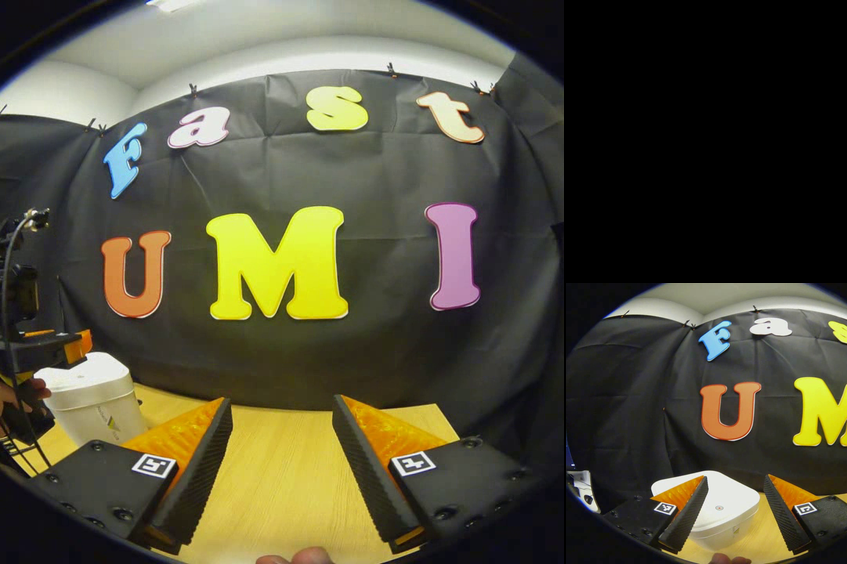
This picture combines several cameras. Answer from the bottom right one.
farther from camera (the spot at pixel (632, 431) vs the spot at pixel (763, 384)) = The spot at pixel (632, 431).
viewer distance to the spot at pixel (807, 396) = 0.33 meters.
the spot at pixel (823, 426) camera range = 0.29 meters.
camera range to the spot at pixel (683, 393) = 0.69 meters.
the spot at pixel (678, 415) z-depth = 0.69 meters.
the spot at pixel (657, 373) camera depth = 0.71 meters.
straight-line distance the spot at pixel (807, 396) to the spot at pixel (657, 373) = 0.83 meters.
